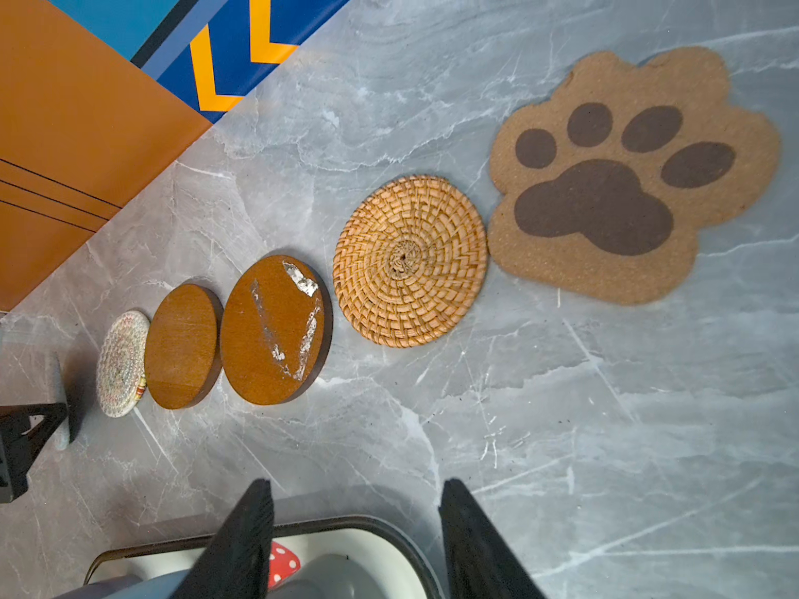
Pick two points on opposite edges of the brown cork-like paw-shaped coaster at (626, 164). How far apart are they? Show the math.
True span ≈ 11.0 cm
Edge pixels: (554, 92), (692, 264)
Span in pixels = √((692 - 554)² + (264 - 92)²) = 221 px
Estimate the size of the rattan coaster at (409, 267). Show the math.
True span ≈ 10.5 cm
Edge pixels: (353, 325), (468, 198)
Span in pixels = √((468 - 353)² + (325 - 198)²) = 171 px
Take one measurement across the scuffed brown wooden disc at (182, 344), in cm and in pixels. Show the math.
True span ≈ 10.7 cm
Edge pixels: (182, 408), (183, 285)
Span in pixels = √((183 - 182)² + (408 - 285)²) = 123 px
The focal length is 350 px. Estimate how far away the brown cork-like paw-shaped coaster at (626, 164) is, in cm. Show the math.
Distance from the camera = focal length × true span / span in pixels = 350 × 11.0 / 221 = 17.4 cm
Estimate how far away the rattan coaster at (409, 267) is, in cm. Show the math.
Distance from the camera = focal length × true span / span in pixels = 350 × 10.5 / 171 = 21.5 cm
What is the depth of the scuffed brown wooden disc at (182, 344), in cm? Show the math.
Distance from the camera = focal length × true span / span in pixels = 350 × 10.7 / 123 = 30.4 cm
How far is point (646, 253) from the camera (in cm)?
16.2
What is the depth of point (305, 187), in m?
0.292
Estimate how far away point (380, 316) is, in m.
0.228
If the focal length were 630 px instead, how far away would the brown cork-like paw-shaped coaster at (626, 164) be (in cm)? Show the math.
Distance from the camera = focal length × true span / span in pixels = 630 × 11.0 / 221 = 31.4 cm
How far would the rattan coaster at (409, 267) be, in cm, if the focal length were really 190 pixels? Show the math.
Distance from the camera = focal length × true span / span in pixels = 190 × 10.5 / 171 = 11.7 cm
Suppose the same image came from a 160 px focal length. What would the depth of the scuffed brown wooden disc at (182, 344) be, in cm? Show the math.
Distance from the camera = focal length × true span / span in pixels = 160 × 10.7 / 123 = 13.9 cm
